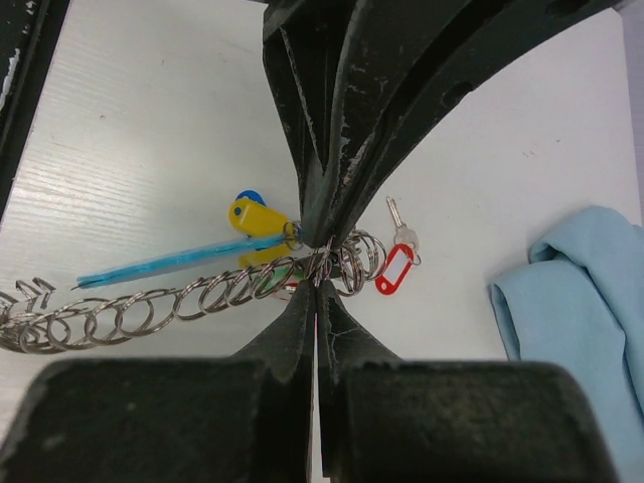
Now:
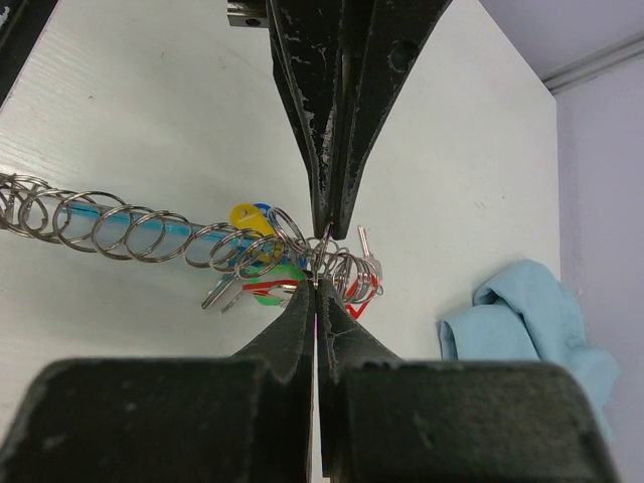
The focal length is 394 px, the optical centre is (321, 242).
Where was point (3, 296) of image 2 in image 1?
[53, 307]
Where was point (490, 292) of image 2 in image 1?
[548, 247]
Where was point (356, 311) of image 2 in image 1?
[393, 284]
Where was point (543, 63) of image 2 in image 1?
out of view
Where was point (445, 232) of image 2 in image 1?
[488, 190]
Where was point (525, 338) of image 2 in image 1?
[592, 293]
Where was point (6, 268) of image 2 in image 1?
[52, 283]
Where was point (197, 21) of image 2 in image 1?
[192, 20]
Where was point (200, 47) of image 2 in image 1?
[198, 46]
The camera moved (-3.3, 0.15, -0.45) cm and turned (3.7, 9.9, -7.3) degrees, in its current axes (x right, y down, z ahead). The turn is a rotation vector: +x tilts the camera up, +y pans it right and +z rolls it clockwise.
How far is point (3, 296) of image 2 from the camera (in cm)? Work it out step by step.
Match in image 1: (53, 307)
Lens distortion: small
With the camera's turn undone = (53, 307) rotated by (-3.7, -9.9, 7.3) degrees = (-74, 300)
Disparity in x = -74 - 3 = -77 px
Pixels from centre = -74 - 321 = -395 px
Depth = (focal length * move right - pixels from centre * move ahead) / disparity = (394 * (-3.3) - (-395) * (-0.45)) / (-77) = (-1300.2 - 177.75) / (-77) = -1477.95 / (-77) = 19.2 cm
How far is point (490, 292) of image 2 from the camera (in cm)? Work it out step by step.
Match in image 1: (548, 247)
Lens distortion: small
With the camera's turn undone = (548, 247) rotated by (-3.7, -9.9, 7.3) degrees = (462, 294)
Disparity in x = 462 - 490 = -28 px
Pixels from centre = 462 - 321 = 141 px
Depth = (focal length * move right - pixels from centre * move ahead) / disparity = (394 * (-3.3) - 141 * (-0.45)) / (-28) = (-1300.2 - (-63.45)) / (-28) = -1236.75 / (-28) = 44.2 cm
